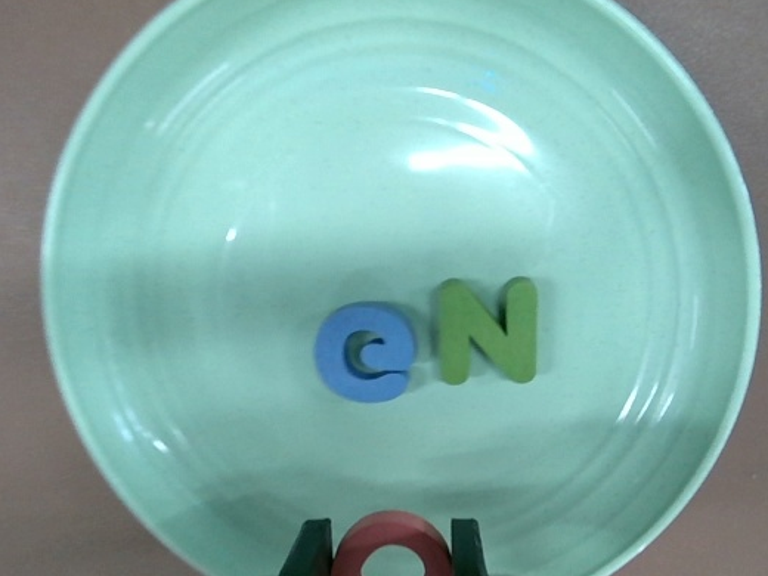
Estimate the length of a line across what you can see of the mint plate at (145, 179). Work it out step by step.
Real span ≈ 19.5 cm
Edge pixels: (42, 295), (759, 295)
Span in the image = 759 - 42 = 717 px
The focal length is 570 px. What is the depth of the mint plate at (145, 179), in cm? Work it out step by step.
Distance = focal length * real span / span in the image = 570 * 19.5 / 717 = 15.5 cm
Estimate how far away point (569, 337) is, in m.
0.18
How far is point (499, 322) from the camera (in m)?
0.18
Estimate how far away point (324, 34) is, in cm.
15.5
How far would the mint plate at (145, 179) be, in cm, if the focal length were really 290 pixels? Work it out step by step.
Distance = focal length * real span / span in the image = 290 * 19.5 / 717 = 7.9 cm
